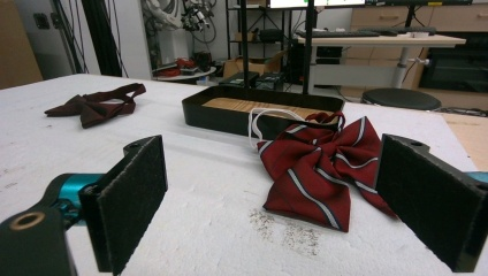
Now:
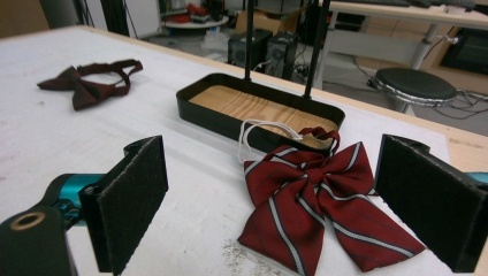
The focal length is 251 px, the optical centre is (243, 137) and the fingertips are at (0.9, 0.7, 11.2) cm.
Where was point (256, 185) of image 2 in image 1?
[272, 161]
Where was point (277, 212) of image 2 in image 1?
[299, 179]
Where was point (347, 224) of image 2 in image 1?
[369, 183]
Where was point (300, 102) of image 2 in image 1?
[300, 101]
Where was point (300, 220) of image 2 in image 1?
[324, 184]
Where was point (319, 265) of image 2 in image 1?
[351, 219]
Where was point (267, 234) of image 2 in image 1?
[293, 197]
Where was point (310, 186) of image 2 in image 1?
[326, 156]
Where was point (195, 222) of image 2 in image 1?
[216, 199]
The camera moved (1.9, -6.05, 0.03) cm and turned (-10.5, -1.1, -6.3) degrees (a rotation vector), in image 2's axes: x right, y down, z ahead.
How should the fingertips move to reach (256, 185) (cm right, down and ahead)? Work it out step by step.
Match in image 1: (272, 161)
Lens distortion: small
Corrected for the turn = (272, 161) rotated by (10.5, 1.1, 6.3) degrees = (277, 118)
Parallax in y = 118 - 185 = -67 px
Pixels from centre = 118 - 137 = -19 px
Depth = (focal length * move down - pixels from centre * move ahead) / parallax = (251 * (-6.05) - (-19) * 0.03) / (-67) = (-1518.55 - (-0.57)) / (-67) = -1517.98 / (-67) = 22.7 cm
Right of the camera = (x - centre x) * depth / focal length = (256 - 243) * 22.7 / 251 = 1.2 cm
Down from the camera = (y - centre y) * depth / focal length = (185 - 137) * 22.7 / 251 = 4.3 cm
Offset = (right, down, depth) - fingertips = (1.2, 4.3, 22.7) - (0.9, 0.7, 11.2) = (0.3, 3.6, 11.5) cm
Between the fingers? no
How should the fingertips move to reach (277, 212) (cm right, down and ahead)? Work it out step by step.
Match in image 1: (299, 179)
Lens distortion: small
Corrected for the turn = (299, 179) rotated by (10.5, 1.1, 6.3) degrees = (301, 139)
Parallax in y = 139 - 212 = -73 px
Pixels from centre = 139 - 137 = 2 px
Depth = (focal length * move down - pixels from centre * move ahead) / parallax = (251 * (-6.05) - 2 * 0.03) / (-73) = (-1518.55 - 0.06) / (-73) = -1518.61 / (-73) = 20.8 cm
Right of the camera = (x - centre x) * depth / focal length = (277 - 243) * 20.8 / 251 = 2.8 cm
Down from the camera = (y - centre y) * depth / focal length = (212 - 137) * 20.8 / 251 = 6.2 cm
Offset = (right, down, depth) - fingertips = (2.8, 6.2, 20.8) - (0.9, 0.7, 11.2) = (1.9, 5.5, 9.6) cm
Between the fingers? no
